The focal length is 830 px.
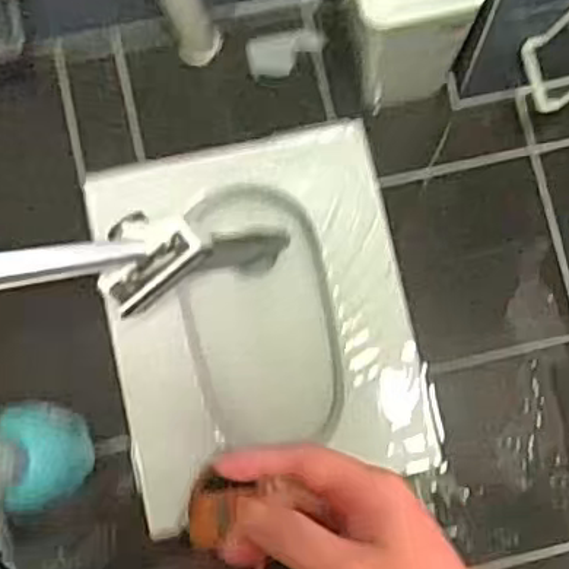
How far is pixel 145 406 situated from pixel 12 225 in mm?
333

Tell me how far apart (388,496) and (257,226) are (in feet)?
3.37

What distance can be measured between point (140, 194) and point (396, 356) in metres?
0.46

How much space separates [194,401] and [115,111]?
0.47 meters

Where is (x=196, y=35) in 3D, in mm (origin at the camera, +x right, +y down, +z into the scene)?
(-124, -360, 1226)

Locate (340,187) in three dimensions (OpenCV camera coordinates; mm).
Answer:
(90, -151, 1287)

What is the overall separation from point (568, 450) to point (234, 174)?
0.66m

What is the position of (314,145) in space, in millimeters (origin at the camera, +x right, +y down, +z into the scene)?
(50, -217, 1294)

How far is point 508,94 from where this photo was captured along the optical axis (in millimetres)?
1268

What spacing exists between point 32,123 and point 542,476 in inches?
36.91

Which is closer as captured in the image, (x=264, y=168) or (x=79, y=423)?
(x=79, y=423)

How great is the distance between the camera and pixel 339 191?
4.221 ft

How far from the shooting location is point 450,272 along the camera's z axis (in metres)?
1.30

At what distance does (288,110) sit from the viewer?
4.978ft

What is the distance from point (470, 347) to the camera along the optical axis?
1285 millimetres

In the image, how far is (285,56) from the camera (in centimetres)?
143.7

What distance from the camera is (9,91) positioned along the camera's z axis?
131.4 cm

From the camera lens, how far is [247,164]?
4.285 ft

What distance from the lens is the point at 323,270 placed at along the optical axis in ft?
4.23

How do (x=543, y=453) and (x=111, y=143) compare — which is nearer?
(x=543, y=453)
